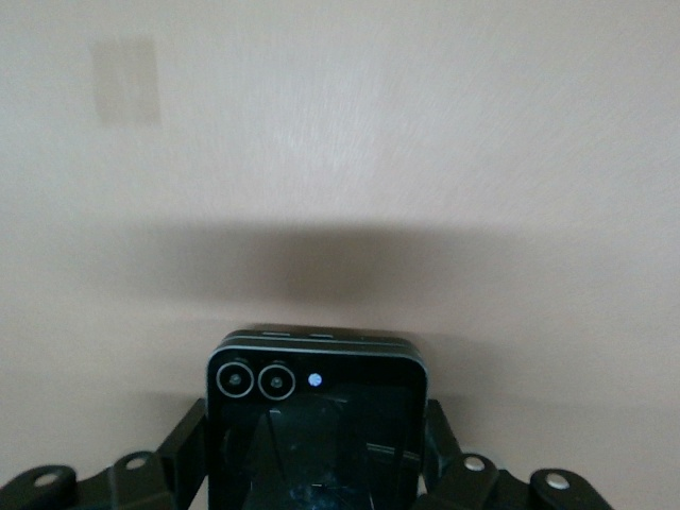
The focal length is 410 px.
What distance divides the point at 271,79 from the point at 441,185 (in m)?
0.073

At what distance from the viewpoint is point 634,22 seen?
14.4cm

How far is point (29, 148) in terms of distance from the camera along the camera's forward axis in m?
0.152

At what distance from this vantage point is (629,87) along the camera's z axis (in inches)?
5.78

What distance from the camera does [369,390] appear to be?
5.09 inches

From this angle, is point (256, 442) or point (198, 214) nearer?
point (256, 442)

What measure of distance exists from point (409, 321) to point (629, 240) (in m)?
0.089

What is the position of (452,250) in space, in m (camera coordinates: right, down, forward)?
(0.041, -0.004, 0.156)

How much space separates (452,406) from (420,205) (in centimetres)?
8.2

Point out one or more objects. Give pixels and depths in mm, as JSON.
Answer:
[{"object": "small black flip phone", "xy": [316, 426], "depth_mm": 130}]

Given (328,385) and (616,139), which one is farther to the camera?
(616,139)

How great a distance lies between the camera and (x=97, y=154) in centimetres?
15.2

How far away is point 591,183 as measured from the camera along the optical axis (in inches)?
5.98

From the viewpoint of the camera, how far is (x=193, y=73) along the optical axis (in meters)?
0.147

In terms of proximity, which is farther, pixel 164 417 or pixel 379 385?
pixel 164 417

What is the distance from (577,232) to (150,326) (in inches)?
6.65

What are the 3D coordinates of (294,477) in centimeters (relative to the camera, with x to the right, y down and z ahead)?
(-1.6, 7.0, 13.1)

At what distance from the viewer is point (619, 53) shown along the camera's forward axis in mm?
145
